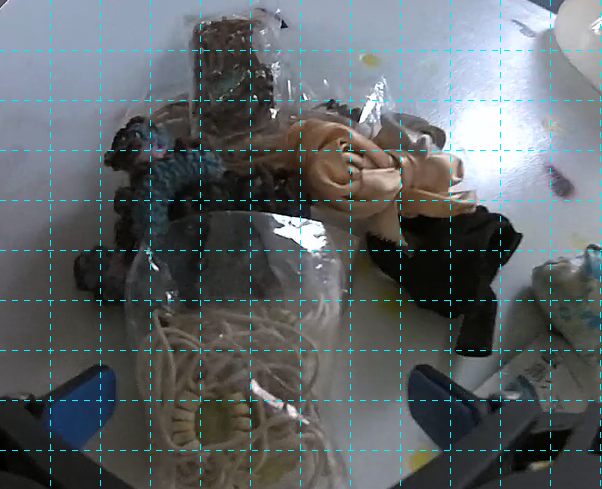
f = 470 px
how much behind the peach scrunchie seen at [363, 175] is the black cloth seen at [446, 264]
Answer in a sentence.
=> In this image, the black cloth seen at [446, 264] is behind the peach scrunchie seen at [363, 175] by roughly 31mm.
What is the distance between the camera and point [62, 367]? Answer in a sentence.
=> Along the camera's viewing axis, point [62, 367] is 165mm out.
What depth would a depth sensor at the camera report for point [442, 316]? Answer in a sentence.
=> Seen from the camera, point [442, 316] lies at a depth of 222mm.
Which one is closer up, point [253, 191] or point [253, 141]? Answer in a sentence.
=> Point [253, 191] and point [253, 141] differ in depth, and the closer of them is point [253, 191].
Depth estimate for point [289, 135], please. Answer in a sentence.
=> Point [289, 135] appears at a camera distance of 189mm.
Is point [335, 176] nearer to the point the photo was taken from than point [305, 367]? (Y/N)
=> N
